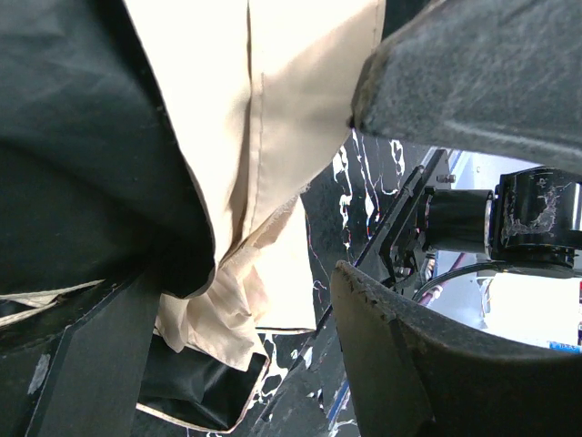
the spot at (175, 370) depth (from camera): 14.3 centimeters.
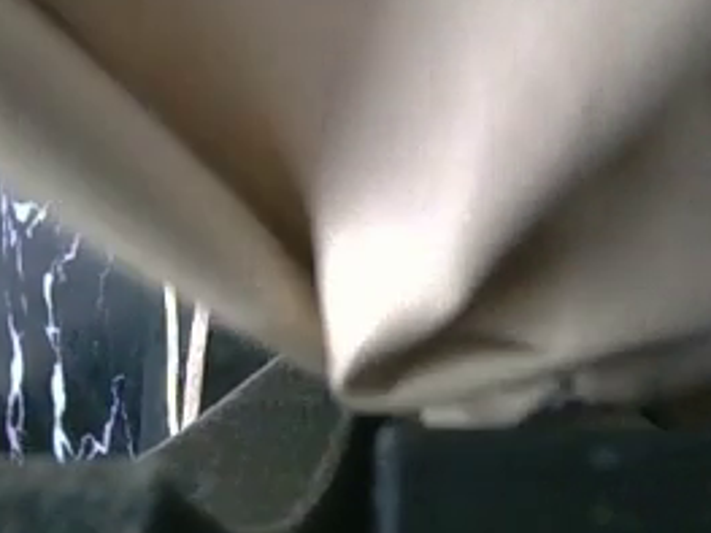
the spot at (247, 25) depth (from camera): 7.7 centimeters.
